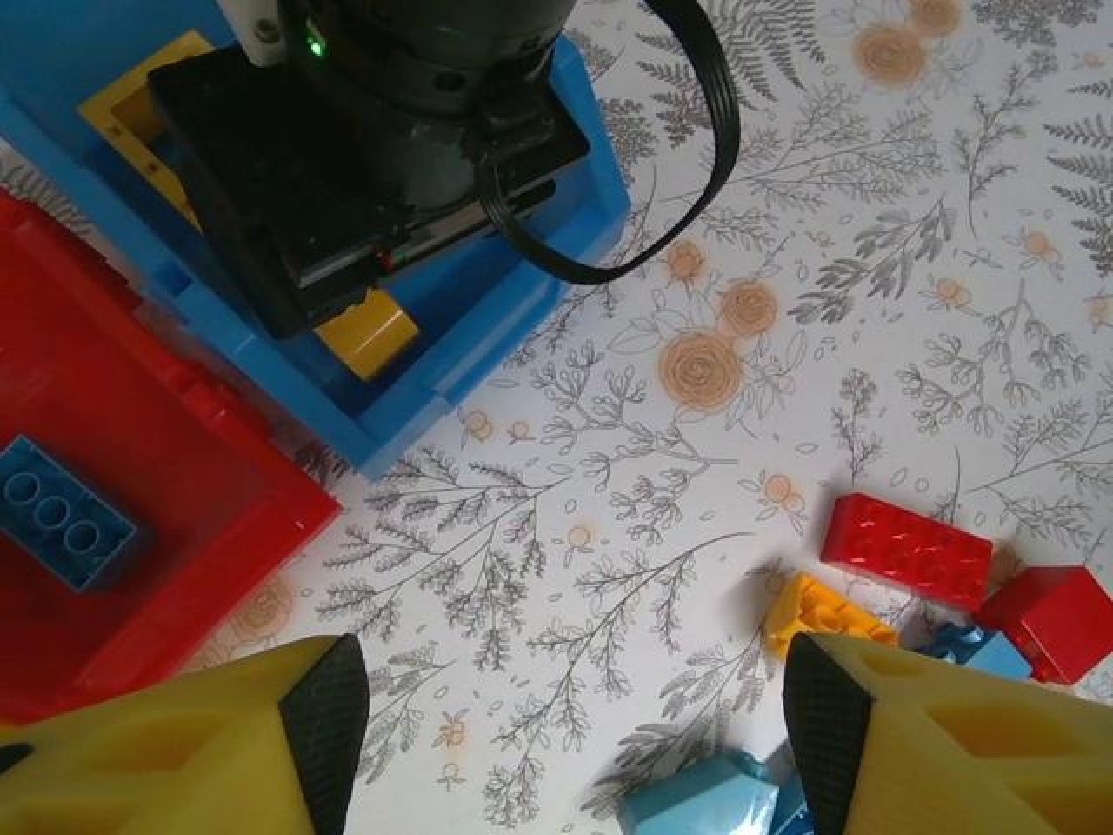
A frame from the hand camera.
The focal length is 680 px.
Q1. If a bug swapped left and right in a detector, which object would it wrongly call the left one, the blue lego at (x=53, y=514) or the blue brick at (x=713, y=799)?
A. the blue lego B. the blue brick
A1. B.

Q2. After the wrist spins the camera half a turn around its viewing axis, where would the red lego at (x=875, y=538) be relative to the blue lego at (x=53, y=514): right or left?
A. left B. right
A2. A.

